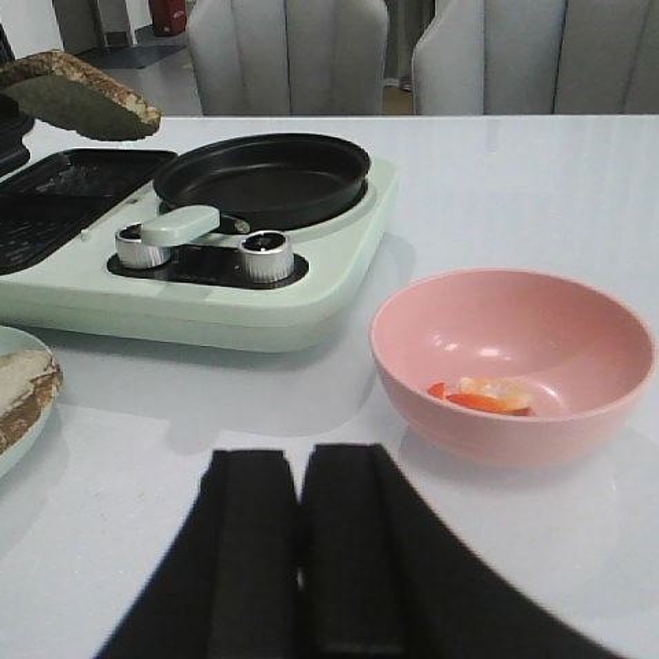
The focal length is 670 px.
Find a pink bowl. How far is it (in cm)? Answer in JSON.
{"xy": [544, 332], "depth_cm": 37.8}
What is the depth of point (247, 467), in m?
0.10
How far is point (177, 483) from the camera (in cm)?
34.9
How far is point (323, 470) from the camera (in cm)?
10.7
